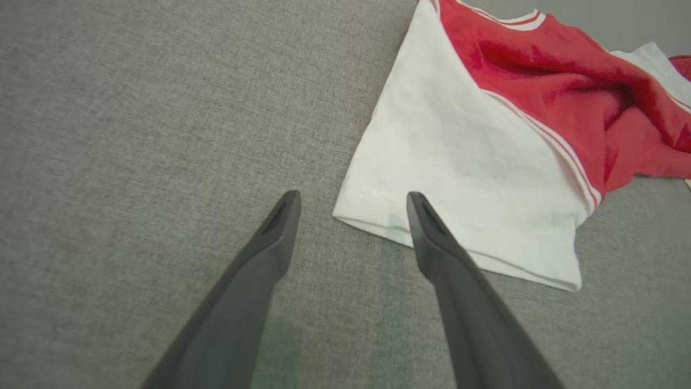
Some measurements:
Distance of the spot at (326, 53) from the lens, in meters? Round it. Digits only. 0.14
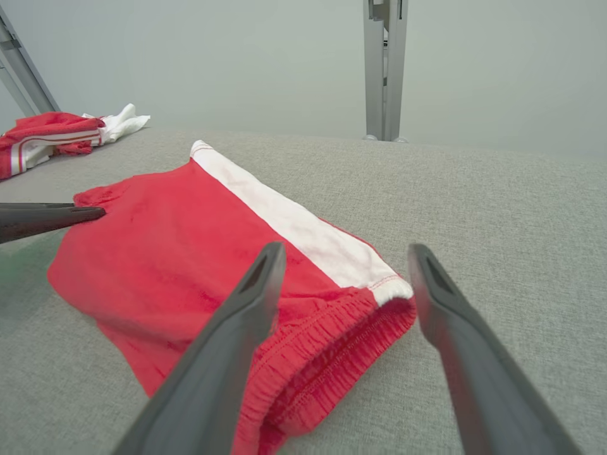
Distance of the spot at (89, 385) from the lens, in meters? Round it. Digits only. 0.21
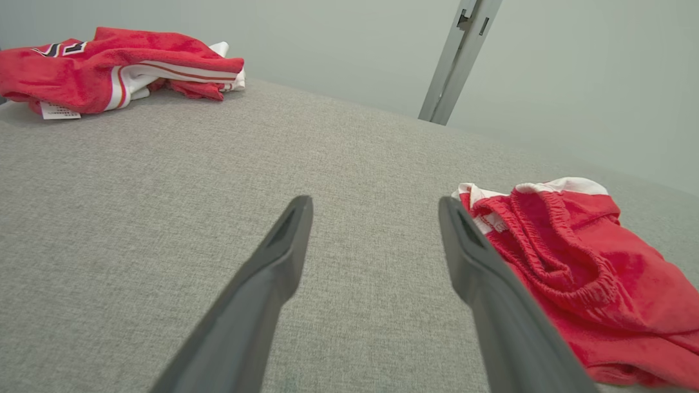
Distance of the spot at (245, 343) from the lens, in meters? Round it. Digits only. 0.06
